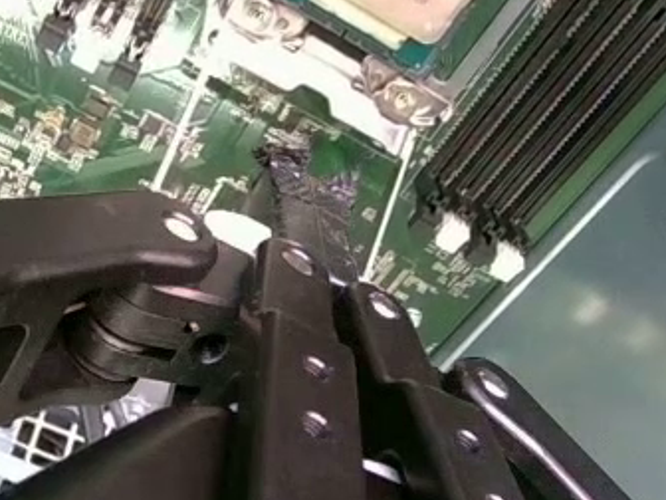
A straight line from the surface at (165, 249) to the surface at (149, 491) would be four centimetres long.
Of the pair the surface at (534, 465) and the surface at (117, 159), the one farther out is the surface at (117, 159).
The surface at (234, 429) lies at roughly eight centimetres from the camera.
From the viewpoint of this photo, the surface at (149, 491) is seven centimetres away.
